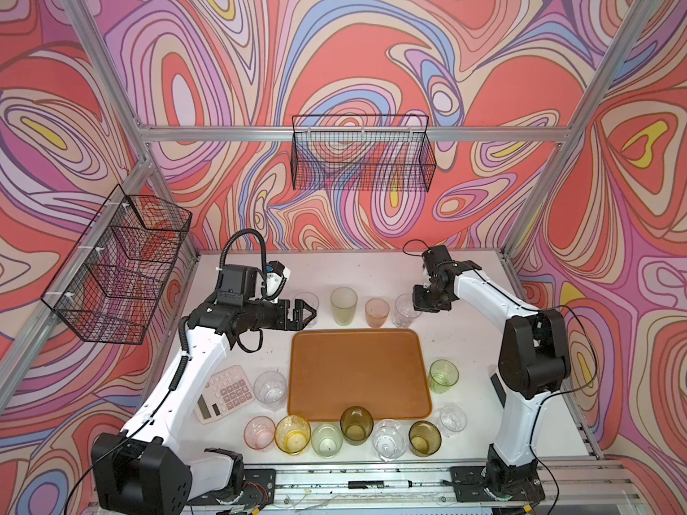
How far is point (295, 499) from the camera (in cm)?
74.2
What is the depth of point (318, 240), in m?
1.241
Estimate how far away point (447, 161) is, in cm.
99.8
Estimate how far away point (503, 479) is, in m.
0.662
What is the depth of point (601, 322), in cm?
82.4
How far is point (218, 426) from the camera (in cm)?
83.7
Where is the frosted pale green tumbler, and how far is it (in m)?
(345, 299), 0.966 m
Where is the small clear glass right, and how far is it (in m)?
(453, 420), 0.834 m
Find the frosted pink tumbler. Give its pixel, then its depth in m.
(376, 309), 1.018 m
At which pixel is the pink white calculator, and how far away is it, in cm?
(229, 390), 88.1 cm
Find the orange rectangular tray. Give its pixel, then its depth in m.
(331, 372), 0.924 m
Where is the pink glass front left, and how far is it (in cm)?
(260, 431), 82.6 cm
